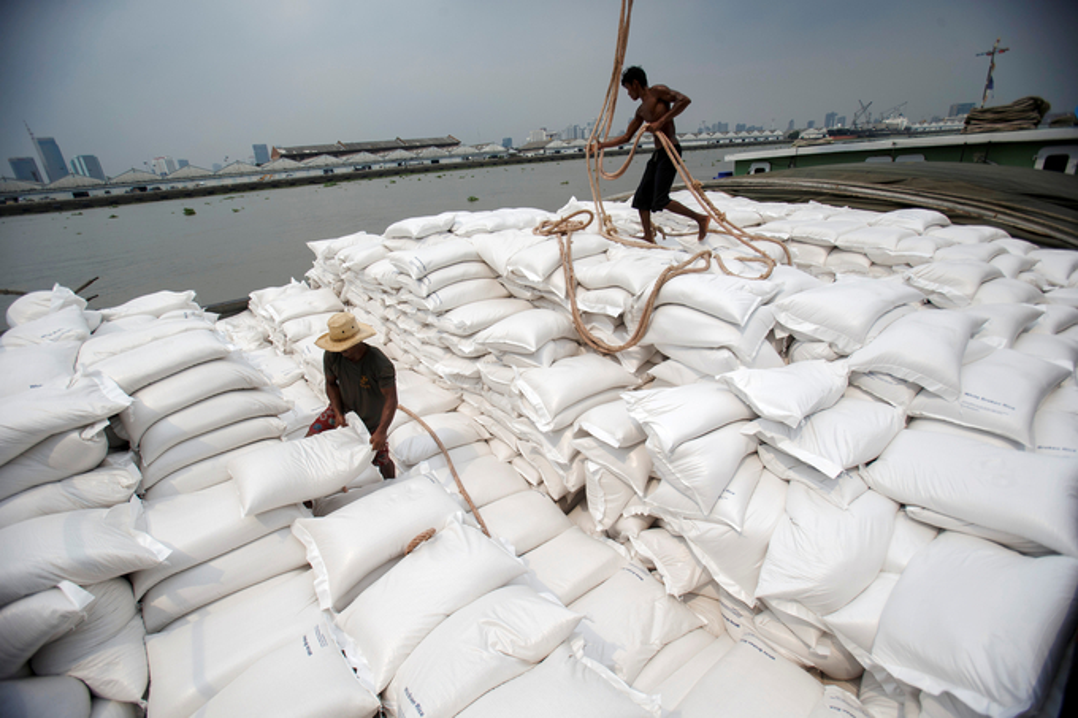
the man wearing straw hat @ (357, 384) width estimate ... 0.43 meters
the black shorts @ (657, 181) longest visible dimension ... 0.58 meters
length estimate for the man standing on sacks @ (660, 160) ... 1.34 meters
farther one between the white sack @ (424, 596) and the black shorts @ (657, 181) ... The black shorts
